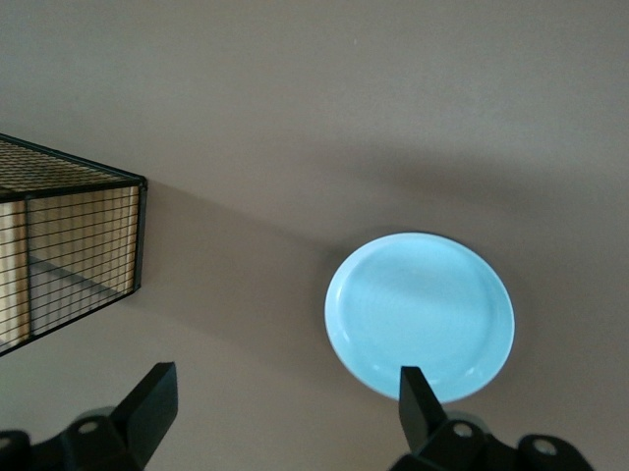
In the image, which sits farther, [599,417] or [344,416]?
[344,416]

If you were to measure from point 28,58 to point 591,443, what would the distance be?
0.77 meters

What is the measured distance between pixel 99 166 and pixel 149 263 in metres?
0.14

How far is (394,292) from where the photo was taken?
39.6 cm

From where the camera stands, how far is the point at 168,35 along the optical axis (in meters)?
0.41

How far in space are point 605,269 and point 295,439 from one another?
0.40 meters

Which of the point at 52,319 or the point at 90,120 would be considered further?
the point at 90,120

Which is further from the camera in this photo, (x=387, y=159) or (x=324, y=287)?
(x=324, y=287)

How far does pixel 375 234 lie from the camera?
39.0 cm

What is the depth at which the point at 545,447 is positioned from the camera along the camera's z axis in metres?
0.09

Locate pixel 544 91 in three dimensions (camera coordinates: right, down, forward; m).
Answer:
(0.190, -0.121, 0.314)

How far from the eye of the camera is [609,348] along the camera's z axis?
0.34m

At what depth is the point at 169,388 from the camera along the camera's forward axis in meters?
0.14

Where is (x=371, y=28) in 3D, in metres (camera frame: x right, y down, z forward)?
(0.049, -0.191, 0.346)

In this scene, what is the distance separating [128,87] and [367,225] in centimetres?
32.2

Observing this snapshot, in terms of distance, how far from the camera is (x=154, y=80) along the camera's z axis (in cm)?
43.0

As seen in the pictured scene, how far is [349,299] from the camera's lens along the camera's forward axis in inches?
16.20

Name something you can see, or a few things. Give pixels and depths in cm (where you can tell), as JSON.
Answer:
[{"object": "wood-topped black wire rack", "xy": [59, 246]}, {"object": "pale blue plate", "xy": [420, 314], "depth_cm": 39.2}]
